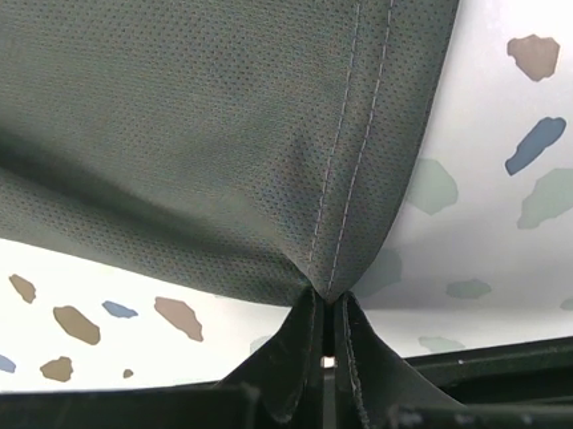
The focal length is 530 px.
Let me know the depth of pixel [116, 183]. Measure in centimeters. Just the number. 14.5
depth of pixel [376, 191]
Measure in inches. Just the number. 4.9
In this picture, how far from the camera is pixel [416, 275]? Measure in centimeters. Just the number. 14.0
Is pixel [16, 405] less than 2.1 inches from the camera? yes
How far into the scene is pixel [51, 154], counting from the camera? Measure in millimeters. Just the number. 146
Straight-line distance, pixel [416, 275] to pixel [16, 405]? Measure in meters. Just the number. 0.118
